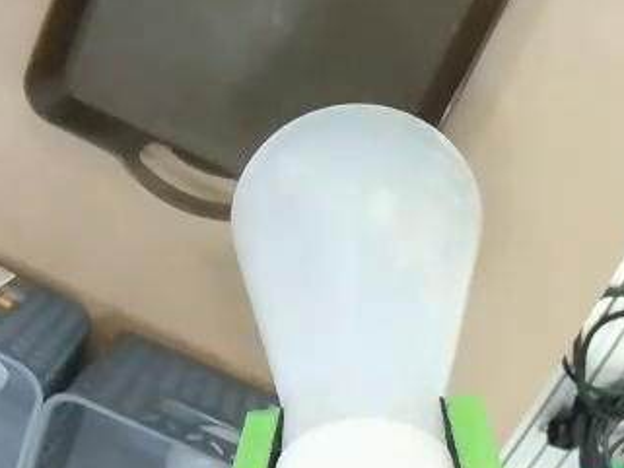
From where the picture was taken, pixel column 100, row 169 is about 53 cm away.
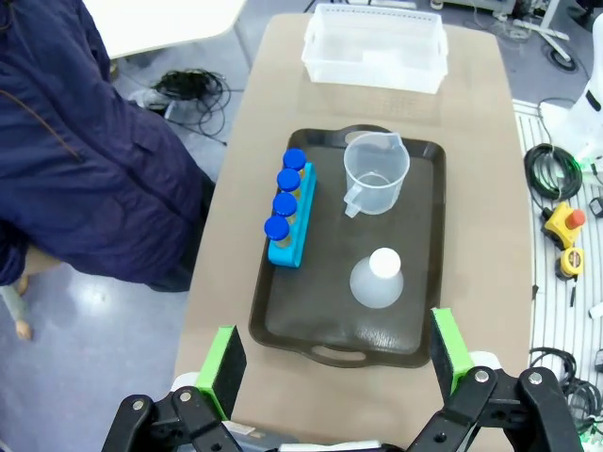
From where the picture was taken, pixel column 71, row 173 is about 43 cm away.
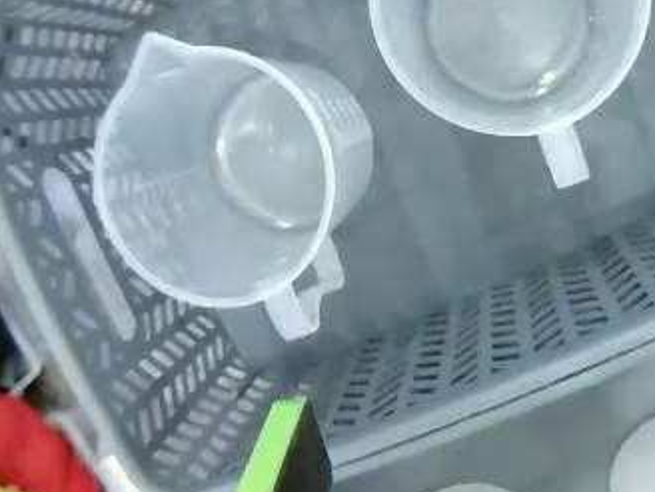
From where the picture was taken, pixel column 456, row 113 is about 24 cm away.
